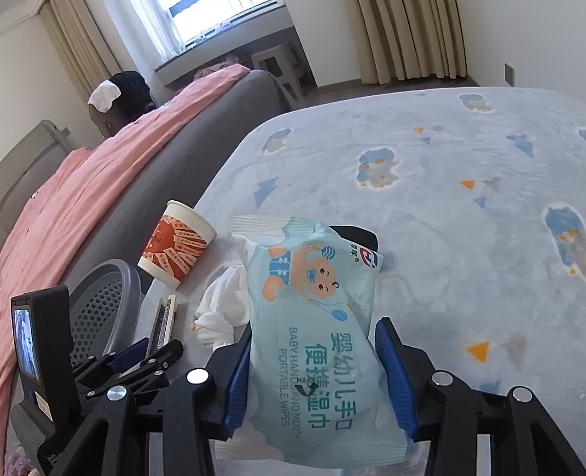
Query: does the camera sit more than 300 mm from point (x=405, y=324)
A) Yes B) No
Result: B) No
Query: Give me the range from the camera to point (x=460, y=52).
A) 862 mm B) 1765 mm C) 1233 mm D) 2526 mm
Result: C) 1233 mm
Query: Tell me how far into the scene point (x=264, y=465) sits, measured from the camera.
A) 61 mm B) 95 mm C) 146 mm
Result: C) 146 mm
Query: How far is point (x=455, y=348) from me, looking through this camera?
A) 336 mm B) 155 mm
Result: B) 155 mm
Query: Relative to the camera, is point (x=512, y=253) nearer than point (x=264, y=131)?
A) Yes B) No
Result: A) Yes
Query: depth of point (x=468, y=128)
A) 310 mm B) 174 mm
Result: A) 310 mm
